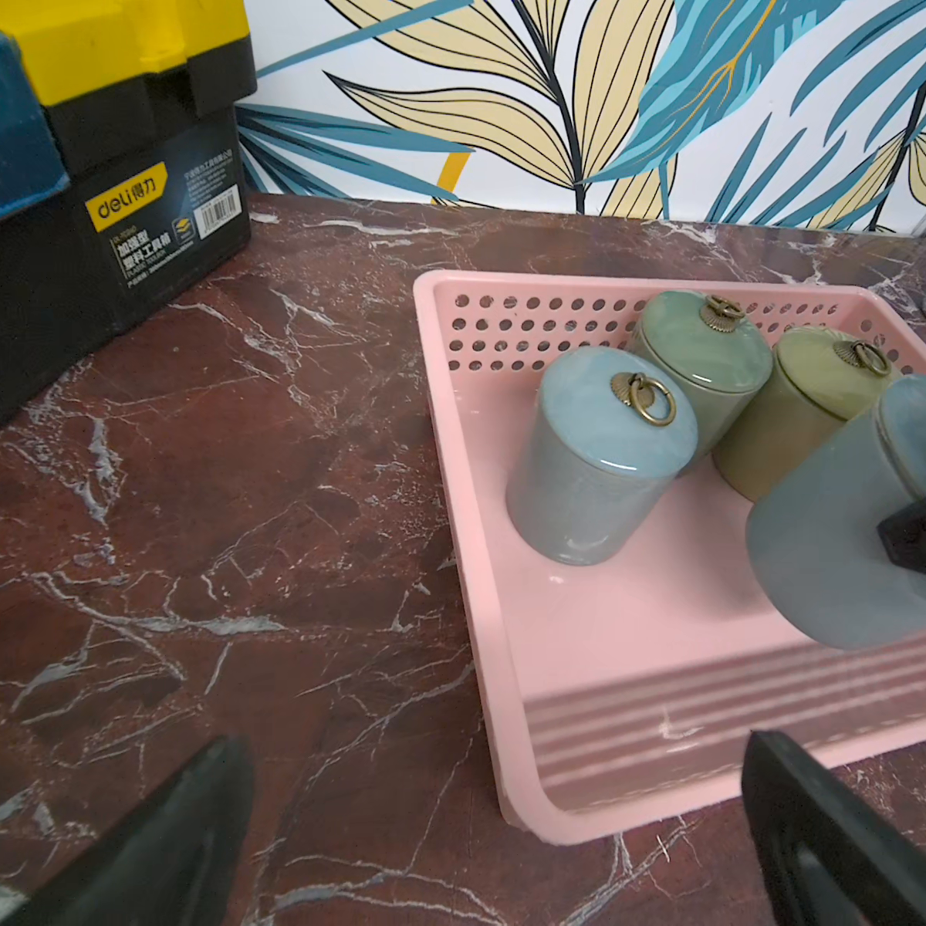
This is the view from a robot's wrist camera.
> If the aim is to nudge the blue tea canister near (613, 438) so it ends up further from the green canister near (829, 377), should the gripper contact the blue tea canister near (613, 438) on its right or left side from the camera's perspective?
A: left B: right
B
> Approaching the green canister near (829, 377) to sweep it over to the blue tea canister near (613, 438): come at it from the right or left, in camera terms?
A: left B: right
B
